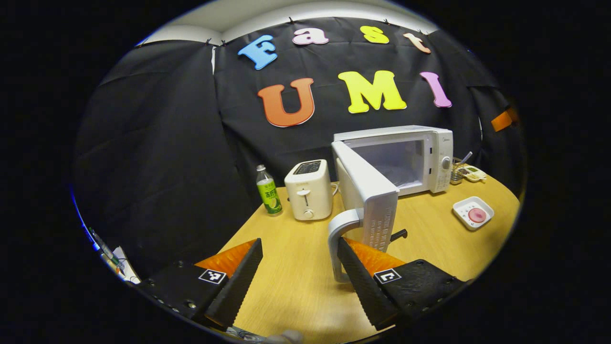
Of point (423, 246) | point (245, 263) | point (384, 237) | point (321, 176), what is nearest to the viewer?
point (245, 263)

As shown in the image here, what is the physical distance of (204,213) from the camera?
0.62 meters

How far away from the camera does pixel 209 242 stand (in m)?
0.61

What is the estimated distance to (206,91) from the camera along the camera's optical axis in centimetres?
58.7

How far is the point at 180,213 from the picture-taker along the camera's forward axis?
1.703 ft

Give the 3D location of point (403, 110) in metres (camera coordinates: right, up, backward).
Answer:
(0.539, 0.397, -0.634)

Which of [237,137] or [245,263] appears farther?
[237,137]

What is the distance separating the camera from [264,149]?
758 millimetres

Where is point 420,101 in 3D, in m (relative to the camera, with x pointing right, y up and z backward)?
(0.650, 0.468, -0.576)

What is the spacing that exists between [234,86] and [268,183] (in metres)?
0.69

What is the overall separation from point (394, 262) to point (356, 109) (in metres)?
0.78

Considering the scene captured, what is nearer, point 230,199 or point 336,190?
point 336,190

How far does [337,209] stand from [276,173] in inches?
17.26

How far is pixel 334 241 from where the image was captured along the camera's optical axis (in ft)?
0.44

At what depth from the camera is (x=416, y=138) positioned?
1.136ft

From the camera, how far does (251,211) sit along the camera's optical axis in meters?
0.84

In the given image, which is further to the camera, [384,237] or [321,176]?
[321,176]

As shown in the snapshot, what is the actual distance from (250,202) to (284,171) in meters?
0.29

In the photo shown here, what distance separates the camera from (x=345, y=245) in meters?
0.12

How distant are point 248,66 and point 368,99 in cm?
71.1

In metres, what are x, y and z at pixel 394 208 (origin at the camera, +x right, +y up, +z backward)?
(0.072, -0.031, -0.105)

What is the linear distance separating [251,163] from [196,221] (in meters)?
0.46

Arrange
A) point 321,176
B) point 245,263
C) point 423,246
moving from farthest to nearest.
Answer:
point 321,176 > point 423,246 > point 245,263
